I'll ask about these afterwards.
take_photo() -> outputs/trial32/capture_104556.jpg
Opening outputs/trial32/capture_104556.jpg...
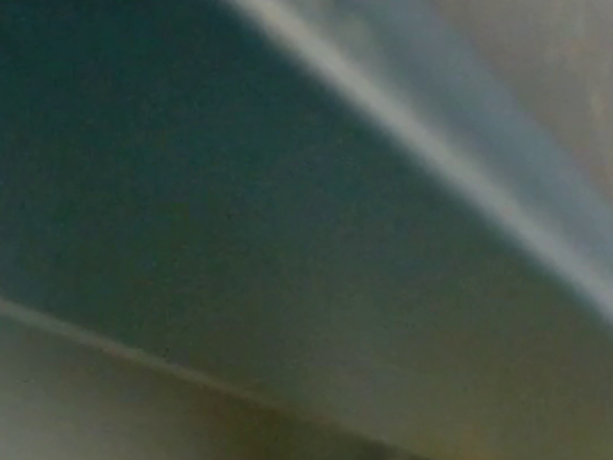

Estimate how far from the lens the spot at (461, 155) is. 4.0 cm.
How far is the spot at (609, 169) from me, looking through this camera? 5.0 cm.
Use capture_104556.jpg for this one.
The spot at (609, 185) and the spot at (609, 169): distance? 0.1 cm.
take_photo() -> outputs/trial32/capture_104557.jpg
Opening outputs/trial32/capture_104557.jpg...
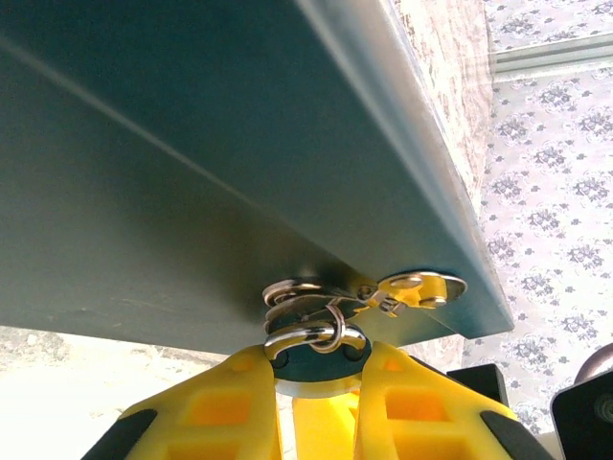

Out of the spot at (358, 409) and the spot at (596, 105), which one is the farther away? The spot at (596, 105).
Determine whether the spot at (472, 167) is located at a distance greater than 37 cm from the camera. Yes.
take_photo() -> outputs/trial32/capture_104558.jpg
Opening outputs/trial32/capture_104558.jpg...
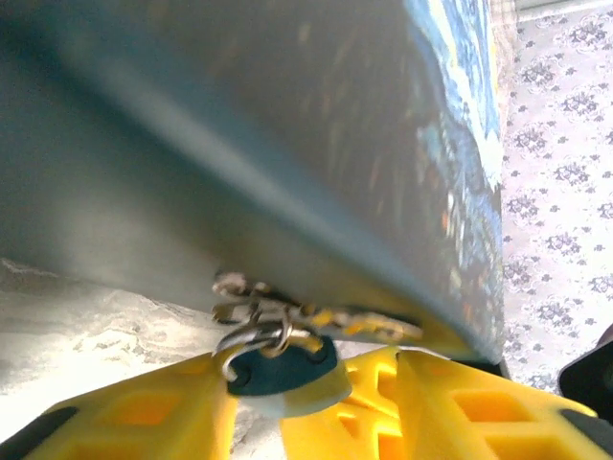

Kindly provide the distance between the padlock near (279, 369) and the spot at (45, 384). 6.6 cm.
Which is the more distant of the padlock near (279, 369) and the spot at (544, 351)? The spot at (544, 351).
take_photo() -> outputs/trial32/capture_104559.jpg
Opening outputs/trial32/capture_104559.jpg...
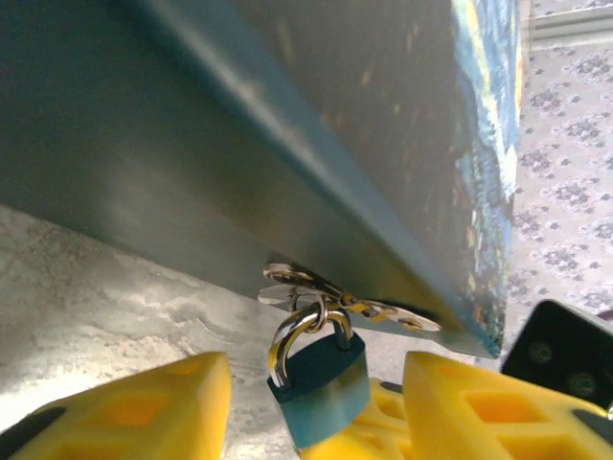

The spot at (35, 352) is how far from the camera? 9.2 cm.
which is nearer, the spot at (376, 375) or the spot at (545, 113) The spot at (376, 375).
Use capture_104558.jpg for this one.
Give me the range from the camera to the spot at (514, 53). 60.7 cm.
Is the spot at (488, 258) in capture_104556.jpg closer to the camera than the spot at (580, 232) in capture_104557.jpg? Yes.
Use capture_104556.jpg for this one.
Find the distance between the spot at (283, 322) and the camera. 5.0 cm.
